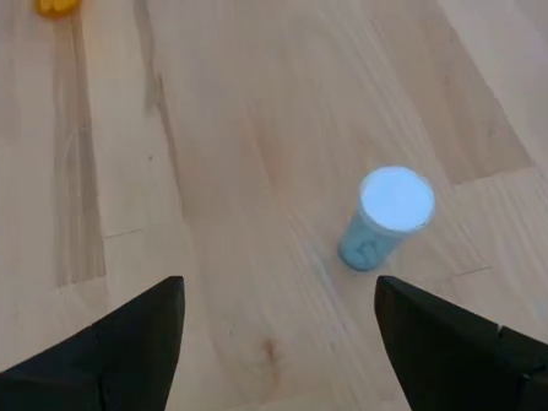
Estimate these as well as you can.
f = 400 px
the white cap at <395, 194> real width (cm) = 3
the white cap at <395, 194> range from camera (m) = 0.14
